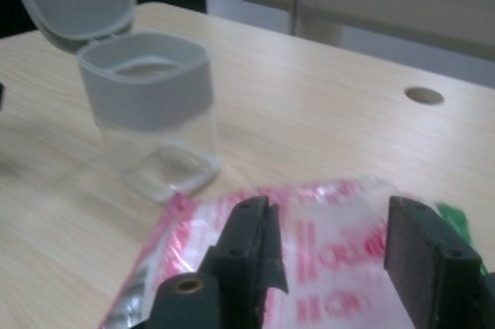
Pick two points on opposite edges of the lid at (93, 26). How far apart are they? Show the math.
Physical span ~ 6.2 cm
Edges: (37, 26), (130, 26)
Span in pixels = 130 - 37 = 93 px
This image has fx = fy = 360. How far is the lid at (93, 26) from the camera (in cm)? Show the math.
Distance from the camera = focal length * physical span / span in pixels = 360 * 6.2 / 93 = 24.0 cm
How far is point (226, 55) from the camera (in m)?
0.516
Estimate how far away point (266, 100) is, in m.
0.424
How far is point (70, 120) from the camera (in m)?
0.365
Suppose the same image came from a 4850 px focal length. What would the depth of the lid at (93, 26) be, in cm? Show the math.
Distance from the camera = focal length * physical span / span in pixels = 4850 * 6.2 / 93 = 323.3 cm
